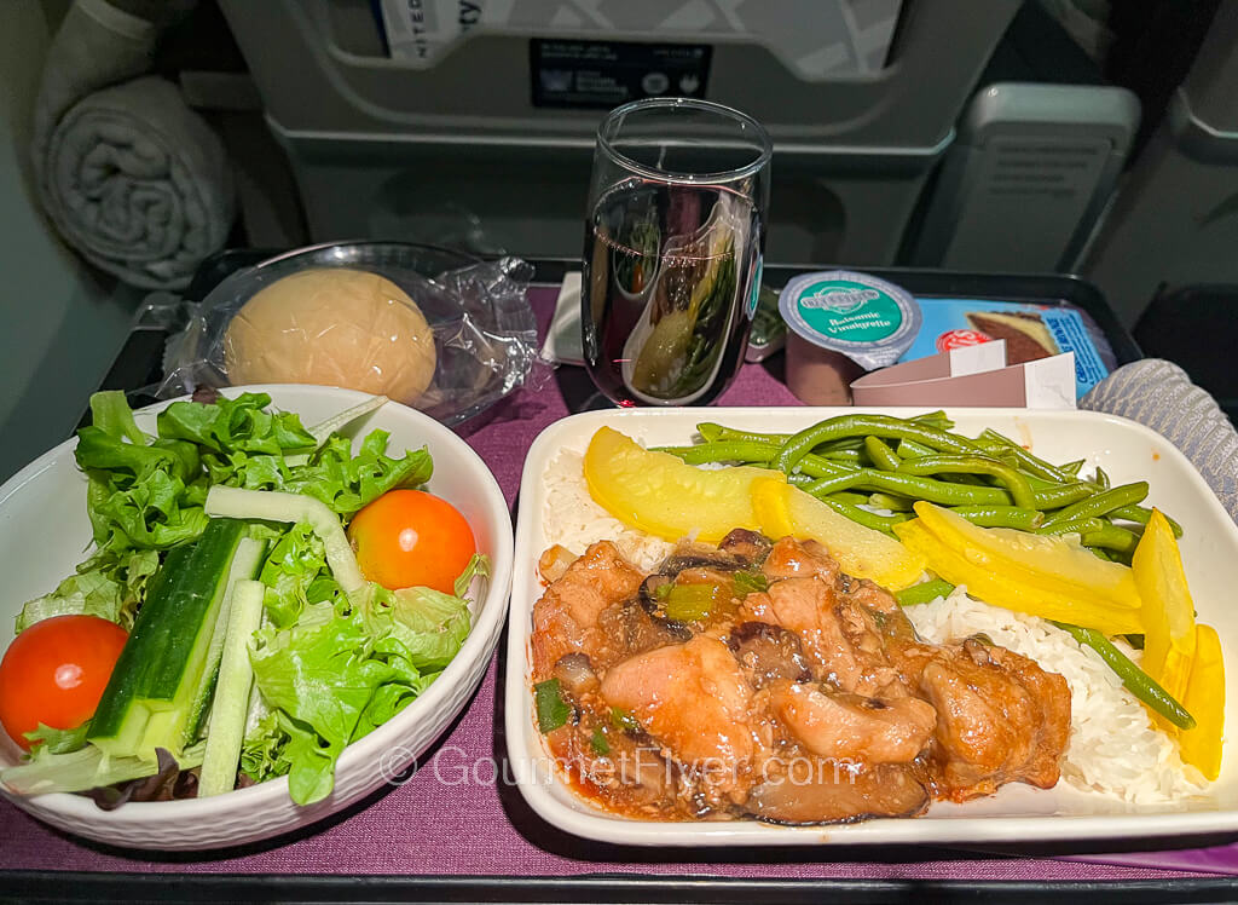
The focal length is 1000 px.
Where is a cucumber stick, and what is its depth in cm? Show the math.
Pixel: (168, 650)
Edge pixels: (121, 756), (223, 518)
Span in the image = √((223 - 121)² + (756 - 518)²) = 259 px
True span ≈ 5.8 cm
Depth = focal length · true span / span in the image = 1000 · 5.8 / 259 = 22.4 cm
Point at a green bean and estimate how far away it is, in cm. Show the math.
Pixel: (933, 486)
Edge pixels: (803, 471), (1089, 494)
Span in the image = √((1089 - 803)² + (494 - 471)²) = 287 px
True span ≈ 8.5 cm
Depth = focal length · true span / span in the image = 1000 · 8.5 / 287 = 29.6 cm
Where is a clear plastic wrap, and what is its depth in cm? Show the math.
Pixel: (364, 328)
Edge pixels: (167, 343), (534, 323)
Span in the image = √((534 - 167)² + (343 - 323)²) = 368 px
True span ≈ 12.1 cm
Depth = focal length · true span / span in the image = 1000 · 12.1 / 368 = 32.9 cm
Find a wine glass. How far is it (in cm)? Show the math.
Pixel: (672, 249)
Edge pixels: (655, 403), (689, 101)
Span in the image = √((689 - 655)² + (403 - 101)²) = 304 px
True span ≈ 8.9 cm
Depth = focal length · true span / span in the image = 1000 · 8.9 / 304 = 29.3 cm
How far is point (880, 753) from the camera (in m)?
0.23
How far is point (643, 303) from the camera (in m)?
0.29
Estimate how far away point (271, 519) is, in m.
0.25
